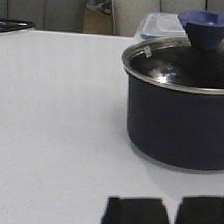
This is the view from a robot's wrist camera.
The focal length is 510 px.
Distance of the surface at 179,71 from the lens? 497mm.
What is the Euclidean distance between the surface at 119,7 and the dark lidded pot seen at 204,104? 854mm.
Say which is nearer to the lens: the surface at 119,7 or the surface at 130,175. The surface at 130,175.
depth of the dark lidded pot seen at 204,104 467mm.
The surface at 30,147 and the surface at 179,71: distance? 178mm.
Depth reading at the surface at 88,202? 458mm.
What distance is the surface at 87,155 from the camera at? 536mm.
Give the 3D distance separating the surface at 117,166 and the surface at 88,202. 69mm.
